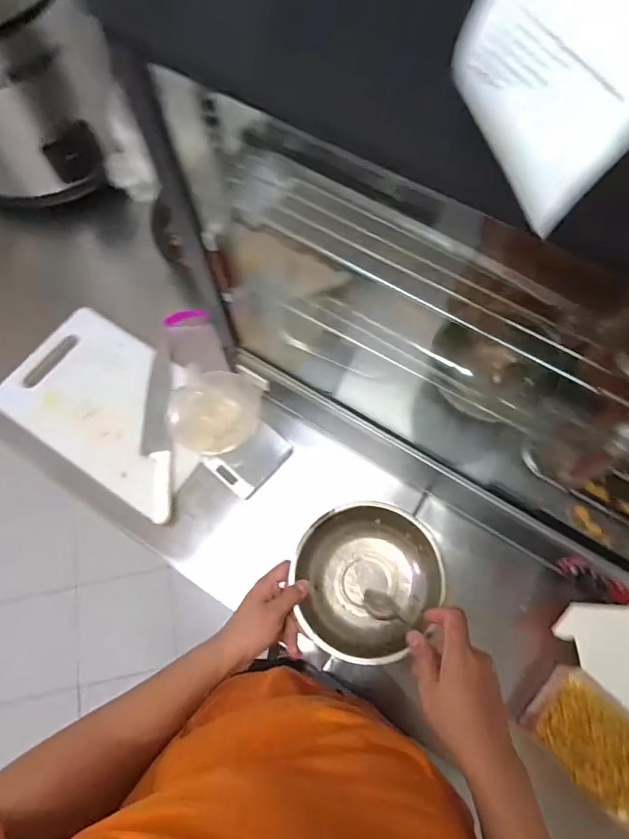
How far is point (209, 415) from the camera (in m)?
0.739
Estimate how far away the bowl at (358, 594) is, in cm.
62.0
